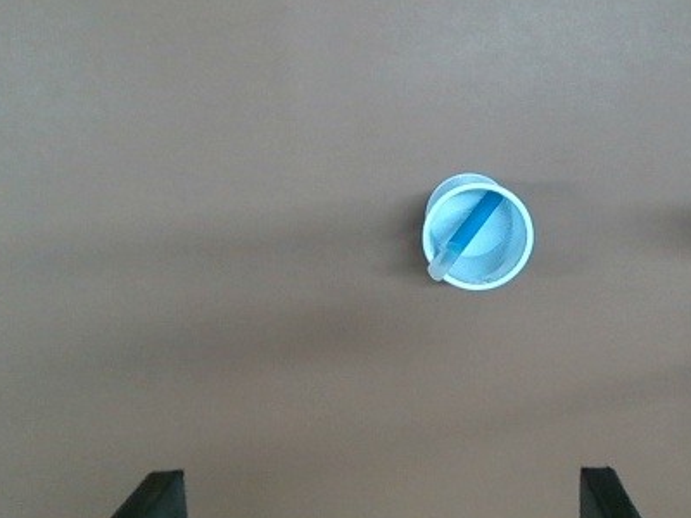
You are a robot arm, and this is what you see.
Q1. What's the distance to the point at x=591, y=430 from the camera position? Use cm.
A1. ~66 cm

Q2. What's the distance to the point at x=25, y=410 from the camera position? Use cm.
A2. ~72 cm

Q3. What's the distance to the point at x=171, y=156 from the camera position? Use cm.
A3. ~65 cm

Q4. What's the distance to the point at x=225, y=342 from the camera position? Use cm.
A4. ~68 cm

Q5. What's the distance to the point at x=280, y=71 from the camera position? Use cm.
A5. ~62 cm

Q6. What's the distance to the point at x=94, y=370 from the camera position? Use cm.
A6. ~71 cm

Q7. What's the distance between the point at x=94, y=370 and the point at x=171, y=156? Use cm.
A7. ~23 cm

